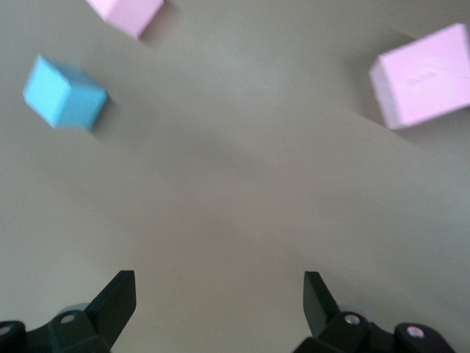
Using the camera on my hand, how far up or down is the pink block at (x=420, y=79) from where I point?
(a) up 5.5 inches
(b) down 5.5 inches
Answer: a
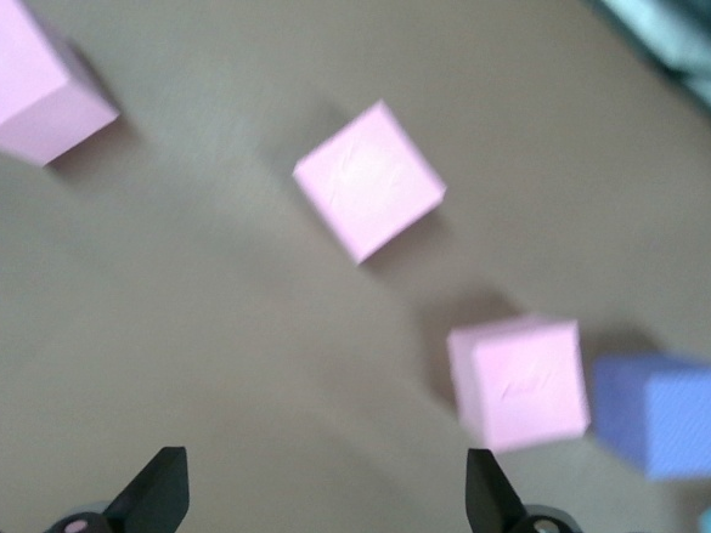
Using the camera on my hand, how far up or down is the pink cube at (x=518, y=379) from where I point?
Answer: Up 0.2 inches
